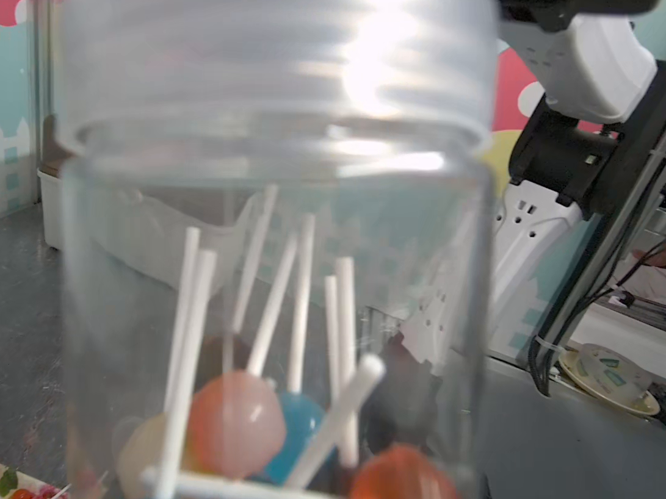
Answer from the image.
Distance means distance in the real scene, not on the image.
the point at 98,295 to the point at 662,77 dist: 0.488 m
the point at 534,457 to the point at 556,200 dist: 0.349 m
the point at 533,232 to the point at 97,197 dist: 0.439 m
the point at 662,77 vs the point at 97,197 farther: The point at 662,77
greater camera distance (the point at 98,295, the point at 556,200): The point at 556,200
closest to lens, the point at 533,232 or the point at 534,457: The point at 533,232
